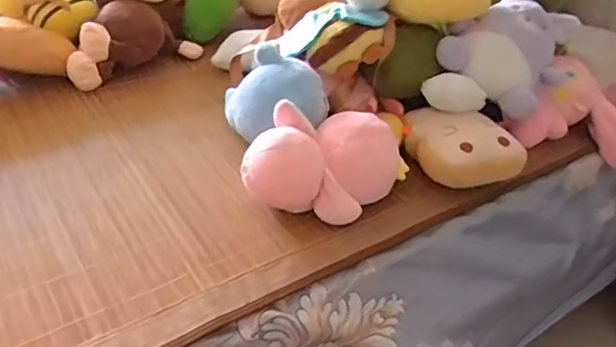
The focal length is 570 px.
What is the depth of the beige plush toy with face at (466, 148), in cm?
88.6
